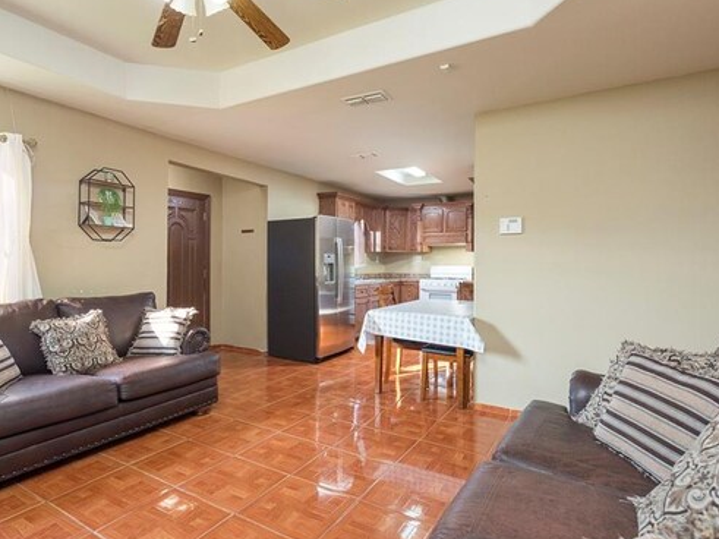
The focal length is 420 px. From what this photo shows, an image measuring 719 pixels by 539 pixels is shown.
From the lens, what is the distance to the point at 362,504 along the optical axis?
2056mm

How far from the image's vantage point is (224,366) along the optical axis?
4651mm

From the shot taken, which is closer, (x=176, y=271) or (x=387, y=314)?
(x=387, y=314)

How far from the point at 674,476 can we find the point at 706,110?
8.52 feet

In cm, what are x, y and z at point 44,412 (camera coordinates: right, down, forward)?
(-170, 77, 213)

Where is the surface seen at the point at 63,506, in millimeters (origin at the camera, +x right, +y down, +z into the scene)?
(-1427, 1139, 1910)

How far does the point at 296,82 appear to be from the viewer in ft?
9.51

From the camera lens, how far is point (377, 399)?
3668mm

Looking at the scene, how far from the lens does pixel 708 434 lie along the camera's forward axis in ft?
4.03

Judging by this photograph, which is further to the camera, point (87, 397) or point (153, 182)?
point (153, 182)

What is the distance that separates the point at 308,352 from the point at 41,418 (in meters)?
2.99

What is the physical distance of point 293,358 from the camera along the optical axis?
4.99 metres

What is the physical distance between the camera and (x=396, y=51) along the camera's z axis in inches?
100

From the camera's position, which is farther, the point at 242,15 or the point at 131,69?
the point at 131,69

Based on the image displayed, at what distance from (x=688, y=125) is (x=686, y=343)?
141cm

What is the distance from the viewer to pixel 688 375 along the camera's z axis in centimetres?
163

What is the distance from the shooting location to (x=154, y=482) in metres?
2.16

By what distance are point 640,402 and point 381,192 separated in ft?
19.6

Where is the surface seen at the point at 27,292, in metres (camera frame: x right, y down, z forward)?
(-2.38, 0.16, 2.82)

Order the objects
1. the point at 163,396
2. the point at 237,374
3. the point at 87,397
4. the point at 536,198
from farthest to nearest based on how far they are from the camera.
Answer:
the point at 237,374, the point at 536,198, the point at 163,396, the point at 87,397

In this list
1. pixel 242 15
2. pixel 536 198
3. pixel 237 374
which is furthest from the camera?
pixel 237 374

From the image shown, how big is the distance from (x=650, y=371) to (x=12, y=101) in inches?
163

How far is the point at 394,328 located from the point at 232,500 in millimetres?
1975
